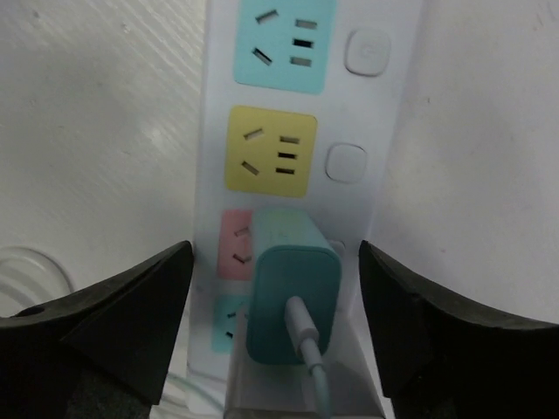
On the horizontal axis of the image, the gripper is positioned relative to the power strip on the left.
Relative to the teal plug at column 298, row 264, the power strip at column 306, row 78 is, in the camera's directions, 3 millimetres right, 65 millimetres up and 16 millimetres forward.
